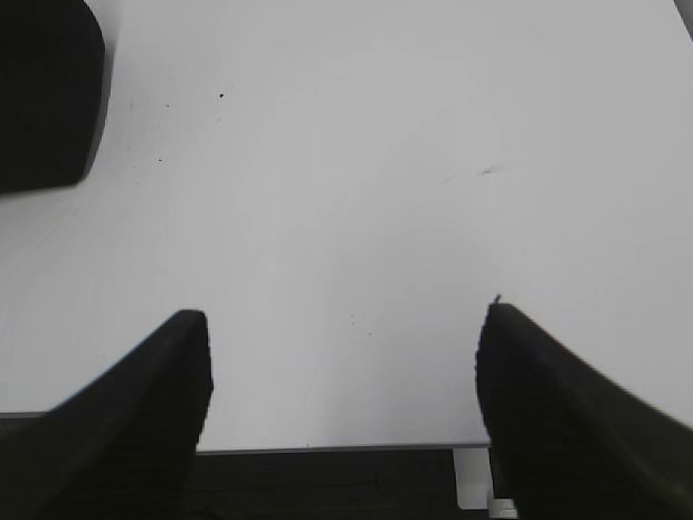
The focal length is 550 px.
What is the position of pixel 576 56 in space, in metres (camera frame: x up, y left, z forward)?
(0.160, -0.181, 0.427)

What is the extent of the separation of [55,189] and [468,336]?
31.3 centimetres

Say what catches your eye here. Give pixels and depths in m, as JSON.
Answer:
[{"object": "bag", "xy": [41, 90], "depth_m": 0.376}]

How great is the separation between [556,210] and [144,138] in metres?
0.31

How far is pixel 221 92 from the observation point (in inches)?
17.30

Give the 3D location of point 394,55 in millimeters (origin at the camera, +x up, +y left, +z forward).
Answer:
(168, -39, 444)

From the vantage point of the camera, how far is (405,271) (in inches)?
13.99

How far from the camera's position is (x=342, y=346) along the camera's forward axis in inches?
13.25

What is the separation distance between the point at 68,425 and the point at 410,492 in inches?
40.10

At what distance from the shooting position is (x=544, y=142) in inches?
15.44

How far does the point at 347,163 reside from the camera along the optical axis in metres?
0.40

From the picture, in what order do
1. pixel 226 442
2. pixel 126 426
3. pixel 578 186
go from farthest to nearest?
pixel 578 186 > pixel 226 442 > pixel 126 426

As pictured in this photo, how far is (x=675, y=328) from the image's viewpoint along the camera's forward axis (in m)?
0.32

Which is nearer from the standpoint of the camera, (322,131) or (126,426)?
(126,426)

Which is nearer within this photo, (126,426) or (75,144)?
(126,426)

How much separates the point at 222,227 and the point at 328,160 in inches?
3.56

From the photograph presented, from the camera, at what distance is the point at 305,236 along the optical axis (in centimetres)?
37.3

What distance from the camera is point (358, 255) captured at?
36.3 centimetres
